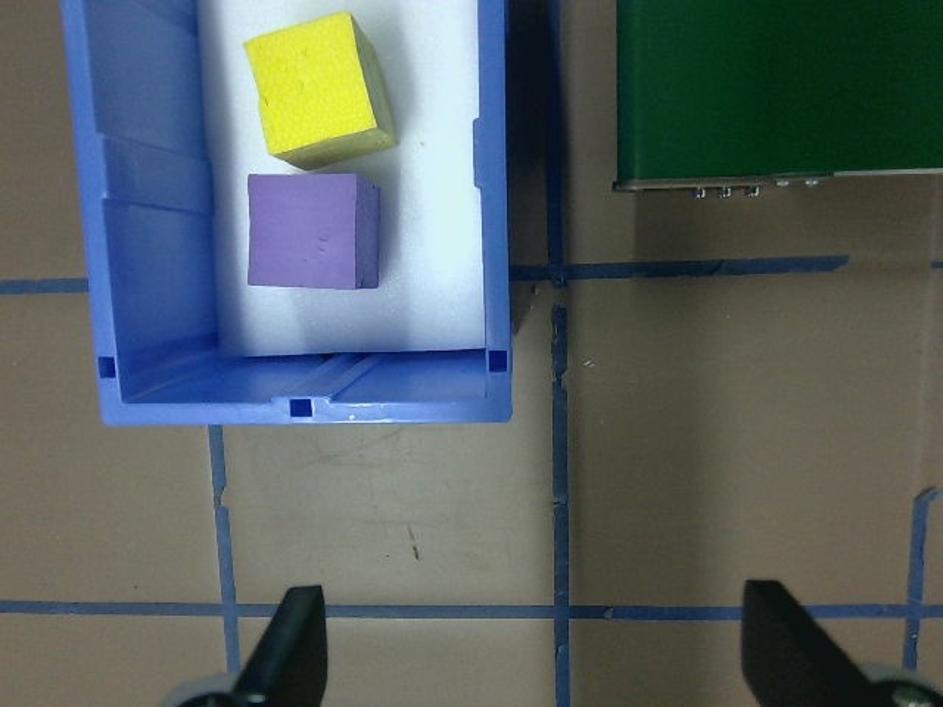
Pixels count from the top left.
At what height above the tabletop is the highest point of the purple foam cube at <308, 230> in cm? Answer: About 9 cm.
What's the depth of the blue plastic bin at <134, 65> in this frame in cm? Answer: About 35 cm.
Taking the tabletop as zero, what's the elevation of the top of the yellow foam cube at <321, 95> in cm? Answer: About 9 cm.
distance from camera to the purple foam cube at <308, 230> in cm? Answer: About 36 cm.
